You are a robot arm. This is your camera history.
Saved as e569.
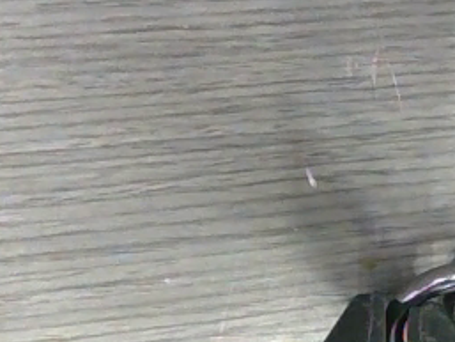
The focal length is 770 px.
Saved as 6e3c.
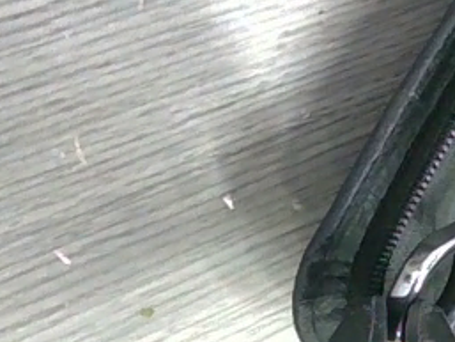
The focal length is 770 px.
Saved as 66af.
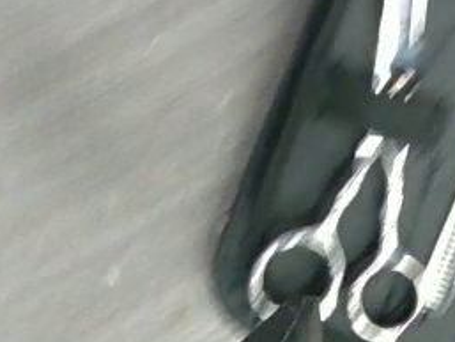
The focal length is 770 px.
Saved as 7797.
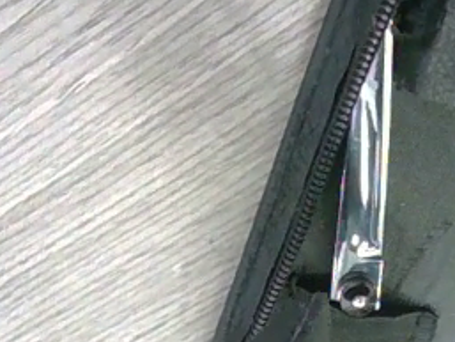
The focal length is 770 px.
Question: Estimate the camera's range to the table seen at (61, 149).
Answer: About 182mm.

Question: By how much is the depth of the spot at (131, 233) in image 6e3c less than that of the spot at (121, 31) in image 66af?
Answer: 47mm.

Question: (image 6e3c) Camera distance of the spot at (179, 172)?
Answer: About 163mm.

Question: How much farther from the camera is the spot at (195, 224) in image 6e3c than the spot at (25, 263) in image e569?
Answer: 26mm.

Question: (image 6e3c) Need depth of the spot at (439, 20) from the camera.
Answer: About 165mm.

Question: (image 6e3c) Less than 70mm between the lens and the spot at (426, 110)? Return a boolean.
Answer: False

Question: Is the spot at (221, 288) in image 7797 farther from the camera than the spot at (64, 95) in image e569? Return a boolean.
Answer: True

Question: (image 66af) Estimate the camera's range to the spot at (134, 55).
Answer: About 214mm.

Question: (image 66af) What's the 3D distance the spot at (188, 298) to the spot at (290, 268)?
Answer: About 32mm.

